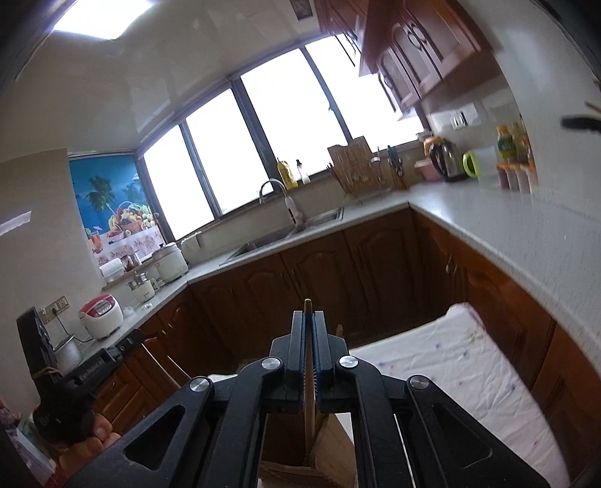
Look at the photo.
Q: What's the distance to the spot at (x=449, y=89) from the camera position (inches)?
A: 27.0 in or so.
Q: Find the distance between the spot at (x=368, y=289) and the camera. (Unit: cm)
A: The spot at (x=368, y=289) sits about 121.5 cm away.
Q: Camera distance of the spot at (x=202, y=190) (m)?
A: 1.938 m, roughly.
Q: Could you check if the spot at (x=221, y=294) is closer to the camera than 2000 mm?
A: yes
